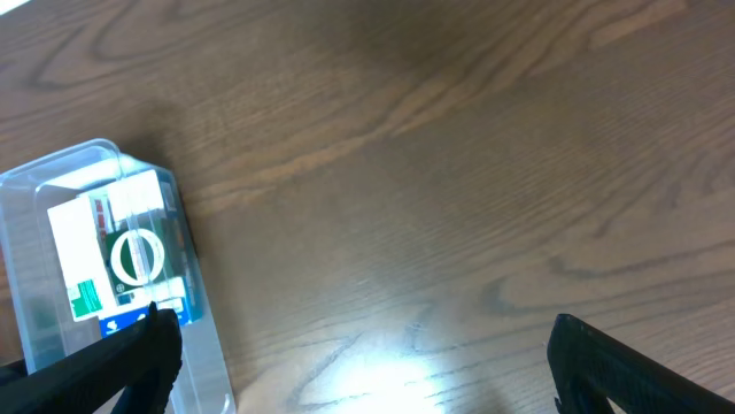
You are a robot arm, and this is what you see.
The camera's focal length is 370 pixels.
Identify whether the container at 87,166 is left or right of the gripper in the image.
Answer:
left
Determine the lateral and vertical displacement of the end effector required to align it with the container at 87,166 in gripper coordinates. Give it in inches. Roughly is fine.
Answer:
left 11, then down 2
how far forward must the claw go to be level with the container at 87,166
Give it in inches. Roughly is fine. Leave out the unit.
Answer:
11
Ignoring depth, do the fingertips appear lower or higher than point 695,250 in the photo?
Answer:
lower
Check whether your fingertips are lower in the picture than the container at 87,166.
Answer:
yes
